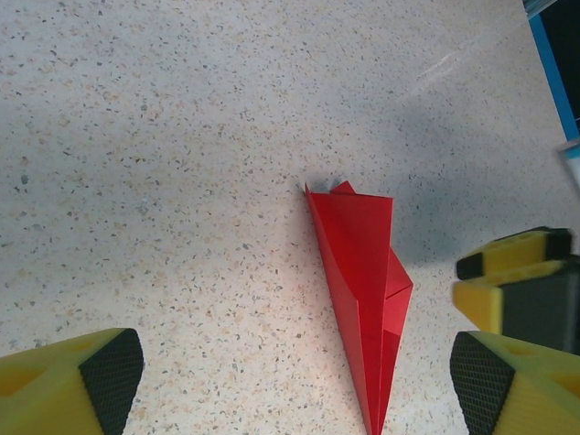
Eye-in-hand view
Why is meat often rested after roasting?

Resting lets the juices settle so that less is lost when the meat is cut.

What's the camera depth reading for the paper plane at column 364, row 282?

244 millimeters, roughly.

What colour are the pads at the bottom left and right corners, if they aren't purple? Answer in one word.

Yellow

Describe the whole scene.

A folded red object, shaped like a paper plane, lies on a pale speckled surface. Yellow and dark gripper fingers show at the bottom corners, with another yellow and black object at the right. A dark area with a blue edge is visible at the top right.

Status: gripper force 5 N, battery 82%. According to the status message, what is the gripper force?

5 N

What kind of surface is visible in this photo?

It is a pale, speckled surface that looks like terrazzo or stone.

